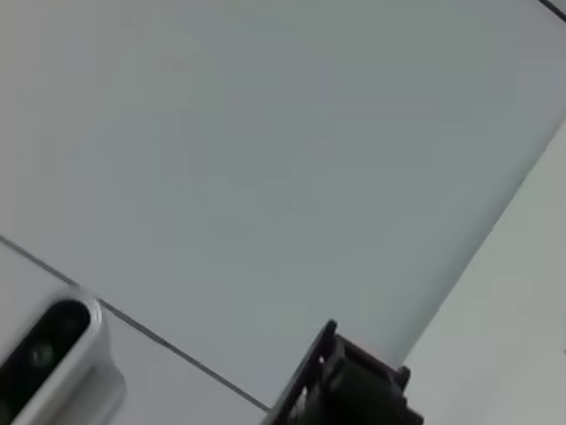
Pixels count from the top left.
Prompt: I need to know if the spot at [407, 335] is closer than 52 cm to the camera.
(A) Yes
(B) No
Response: B

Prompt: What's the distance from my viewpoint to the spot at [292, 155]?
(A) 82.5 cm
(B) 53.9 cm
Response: A

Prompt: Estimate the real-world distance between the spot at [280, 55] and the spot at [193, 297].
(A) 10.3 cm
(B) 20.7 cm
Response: B

